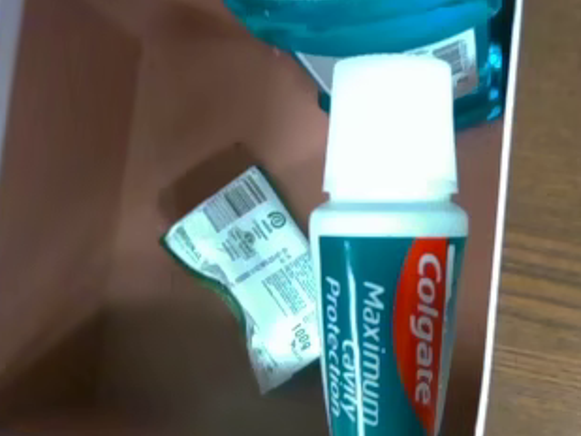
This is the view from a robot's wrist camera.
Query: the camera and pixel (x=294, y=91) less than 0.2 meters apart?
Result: no
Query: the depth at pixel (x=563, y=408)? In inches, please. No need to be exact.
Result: 9 inches
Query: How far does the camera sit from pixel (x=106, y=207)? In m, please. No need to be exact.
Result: 0.31 meters
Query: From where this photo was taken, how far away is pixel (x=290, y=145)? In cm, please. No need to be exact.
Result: 30 centimeters
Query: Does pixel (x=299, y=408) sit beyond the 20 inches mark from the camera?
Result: no
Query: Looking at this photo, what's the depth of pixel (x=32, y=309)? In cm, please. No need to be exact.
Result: 27 centimeters
